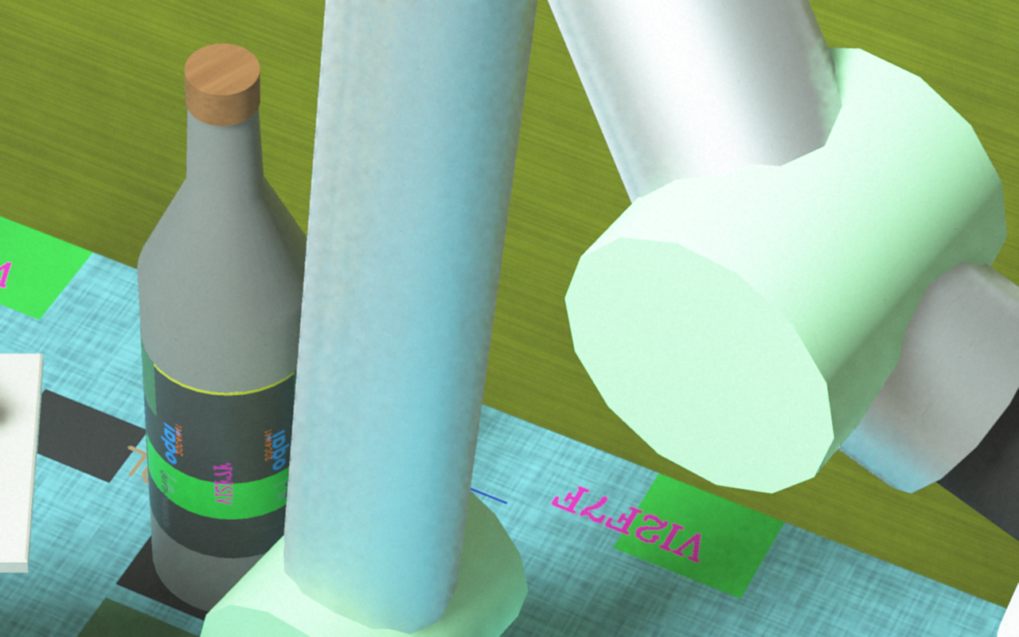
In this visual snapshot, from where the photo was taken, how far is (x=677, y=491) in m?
1.75

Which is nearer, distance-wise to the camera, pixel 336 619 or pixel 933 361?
pixel 933 361

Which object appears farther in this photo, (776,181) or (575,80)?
(575,80)

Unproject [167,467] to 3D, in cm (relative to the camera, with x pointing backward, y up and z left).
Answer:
(-163.1, -6.5, 14.9)

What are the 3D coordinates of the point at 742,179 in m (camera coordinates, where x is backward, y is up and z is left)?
(-1.099, 0.041, -0.068)

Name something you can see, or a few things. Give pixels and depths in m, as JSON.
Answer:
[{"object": "bottle", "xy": [220, 341], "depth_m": 1.556}]

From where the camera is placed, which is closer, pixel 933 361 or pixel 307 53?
pixel 933 361

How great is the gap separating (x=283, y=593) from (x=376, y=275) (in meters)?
0.21

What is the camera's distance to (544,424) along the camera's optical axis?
7.284ft

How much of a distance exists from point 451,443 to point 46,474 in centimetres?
36.5

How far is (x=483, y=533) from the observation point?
1.55m

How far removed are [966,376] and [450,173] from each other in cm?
25.3

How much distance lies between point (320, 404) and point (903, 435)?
34.7 centimetres

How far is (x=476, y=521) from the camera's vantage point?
5.072 feet

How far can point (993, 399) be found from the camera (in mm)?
1121

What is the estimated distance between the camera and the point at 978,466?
3.733 feet

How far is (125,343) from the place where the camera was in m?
1.80

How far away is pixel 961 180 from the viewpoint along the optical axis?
1126 mm
